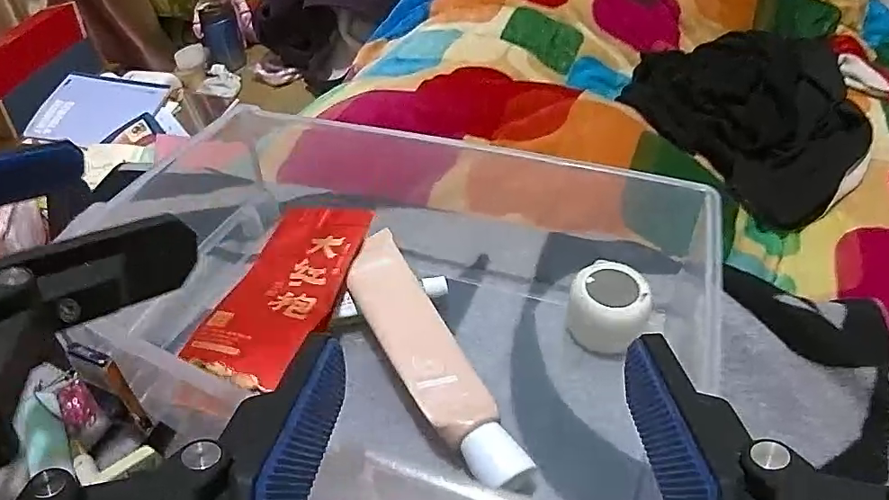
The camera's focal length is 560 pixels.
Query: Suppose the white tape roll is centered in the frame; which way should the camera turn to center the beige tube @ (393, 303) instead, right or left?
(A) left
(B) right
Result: A
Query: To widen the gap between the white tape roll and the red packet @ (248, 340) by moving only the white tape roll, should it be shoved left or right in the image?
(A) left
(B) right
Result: B
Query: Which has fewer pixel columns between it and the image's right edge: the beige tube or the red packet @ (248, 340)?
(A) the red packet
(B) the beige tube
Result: B
